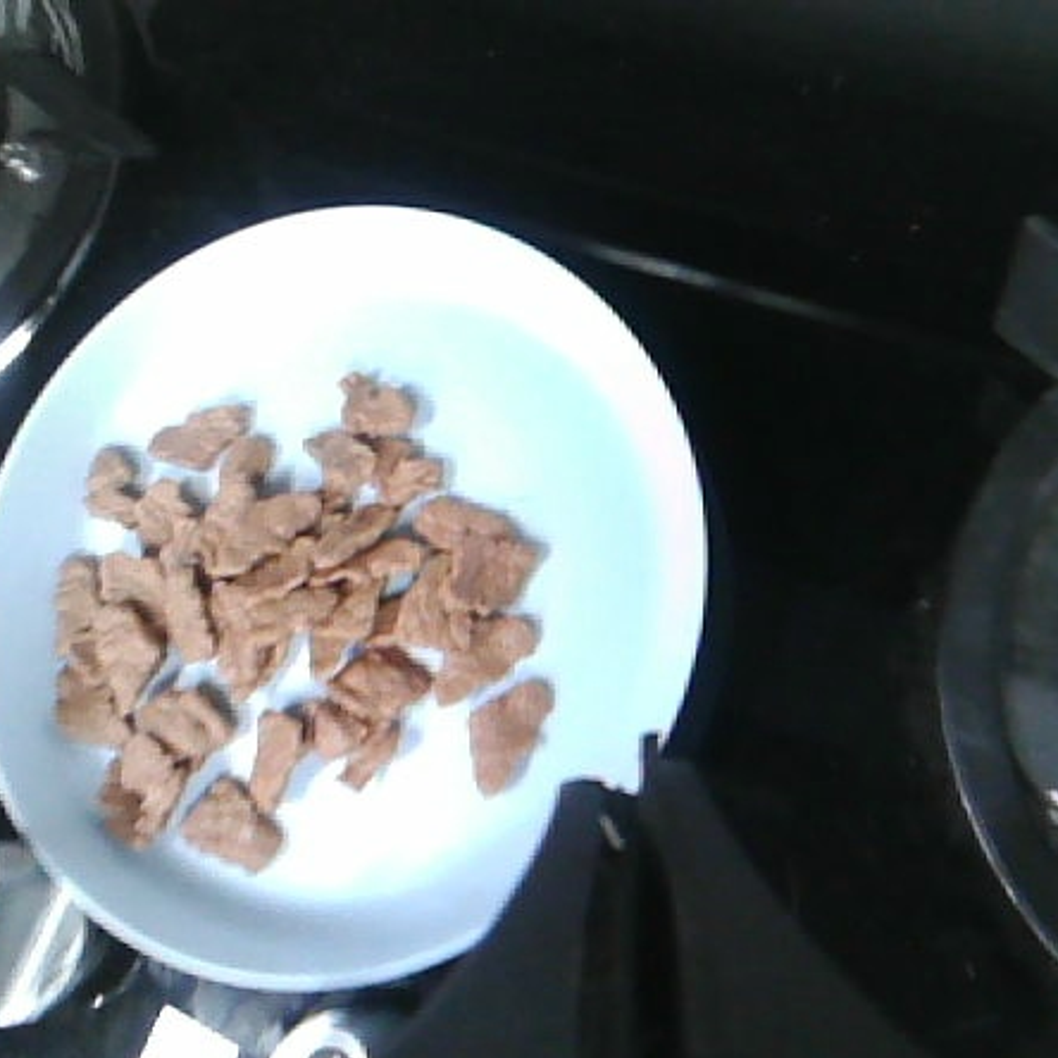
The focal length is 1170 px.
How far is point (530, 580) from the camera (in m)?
0.281
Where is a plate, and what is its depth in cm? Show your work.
Position in the image: (554, 422)
Endpoints: (46, 866), (613, 315)
Size in pixels = sqrt((613 - 46)**2 + (866 - 315)**2) = 791 px
Actual size ~ 18.2 cm
Depth = focal length * actual size / size in pixels = 1170 * 18.2 / 791 = 26.9 cm
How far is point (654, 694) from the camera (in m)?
0.253
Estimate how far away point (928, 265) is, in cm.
28.4
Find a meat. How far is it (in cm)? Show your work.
Position in the image: (506, 725)
Endpoints: (476, 778), (532, 679)
Size in pixels = sqrt((532 - 476)**2 + (778 - 679)**2) = 114 px
Actual size ~ 2.6 cm
Depth = focal length * actual size / size in pixels = 1170 * 2.6 / 114 = 26.7 cm
